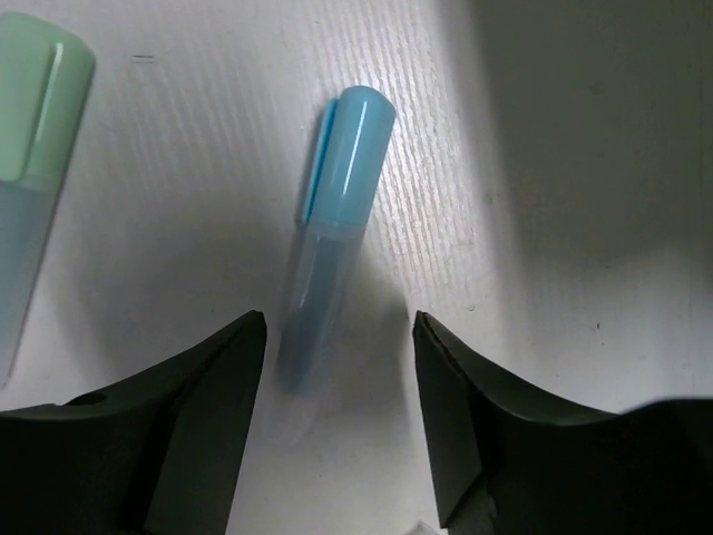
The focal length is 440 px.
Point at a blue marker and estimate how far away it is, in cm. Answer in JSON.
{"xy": [358, 123], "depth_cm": 12.9}
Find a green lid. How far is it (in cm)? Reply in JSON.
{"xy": [46, 61], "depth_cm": 11.7}
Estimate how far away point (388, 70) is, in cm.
14.2
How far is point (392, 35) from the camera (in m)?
0.140
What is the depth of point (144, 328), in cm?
15.1
